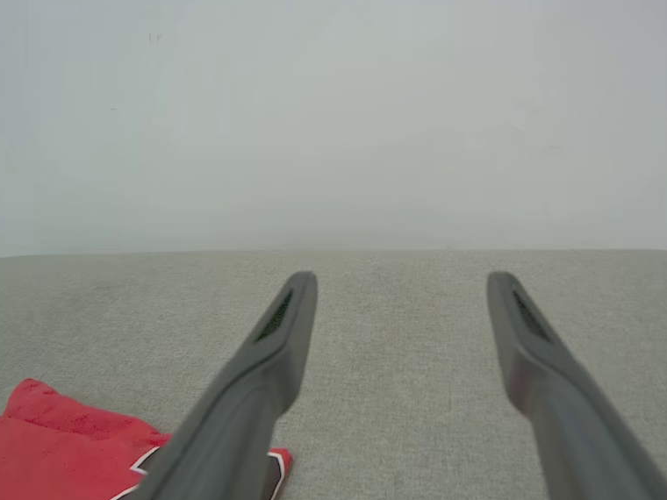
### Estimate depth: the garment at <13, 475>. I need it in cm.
About 26.0 cm.

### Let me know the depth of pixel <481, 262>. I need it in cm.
About 45.7 cm.

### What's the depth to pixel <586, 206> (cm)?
About 59.4 cm.

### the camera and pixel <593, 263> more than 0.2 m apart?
Yep.

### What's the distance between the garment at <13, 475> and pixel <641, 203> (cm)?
About 73.1 cm.

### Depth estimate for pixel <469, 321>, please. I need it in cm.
About 35.8 cm.

